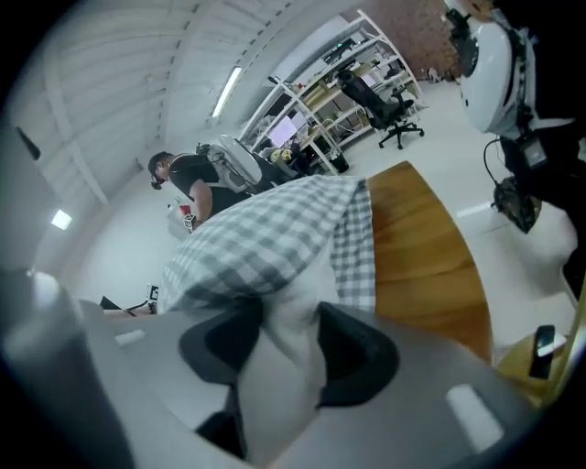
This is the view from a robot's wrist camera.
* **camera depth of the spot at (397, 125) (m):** 1.14
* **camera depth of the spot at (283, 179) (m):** 1.69
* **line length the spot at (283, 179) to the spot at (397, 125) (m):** 1.54
